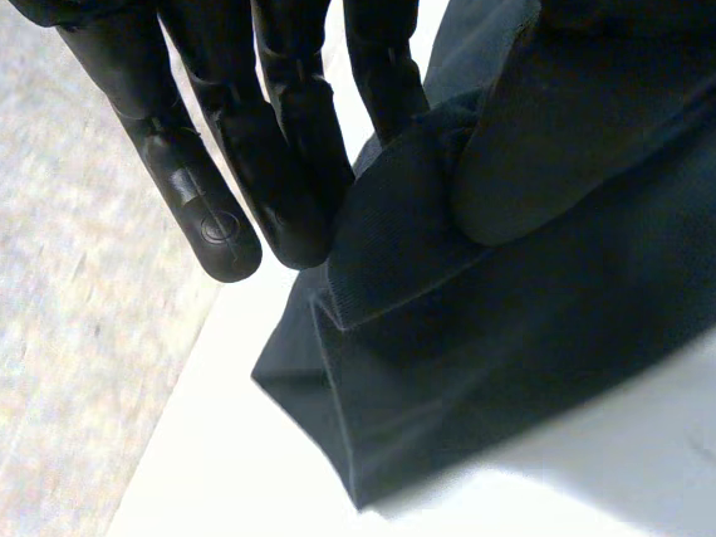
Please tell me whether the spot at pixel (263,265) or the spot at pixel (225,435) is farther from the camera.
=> The spot at pixel (263,265).
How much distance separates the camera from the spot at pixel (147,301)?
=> About 54.3 cm.
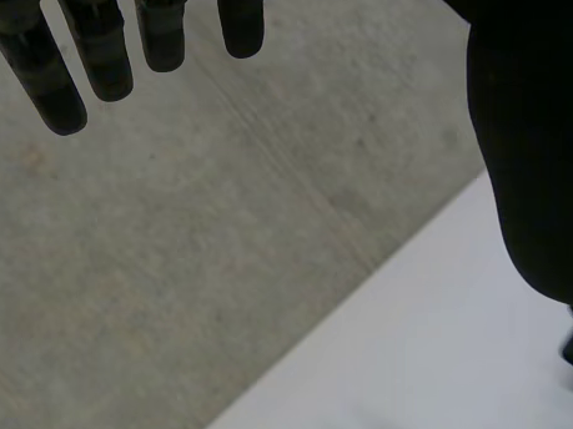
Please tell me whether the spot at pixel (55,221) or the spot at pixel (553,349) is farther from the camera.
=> The spot at pixel (55,221).
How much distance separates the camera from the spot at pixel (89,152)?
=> About 61.2 cm.
